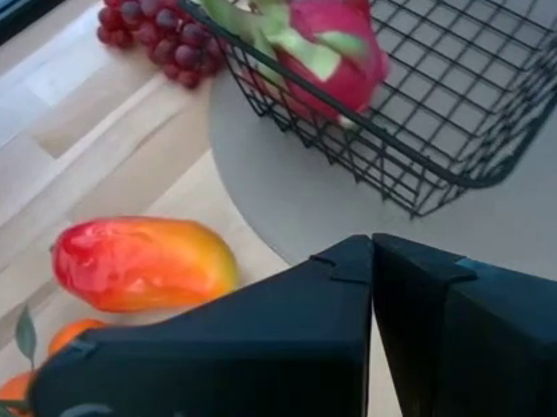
Q1. Can you estimate how wide the mango at (144, 262) actually is in mm?
A1. 59

Q2. Figure out whether the basket at (482, 140) or the mango at (144, 262) is nearer the camera.
A2. mango

Q3. The mango at (144, 262): how long in mm?
A3. 113

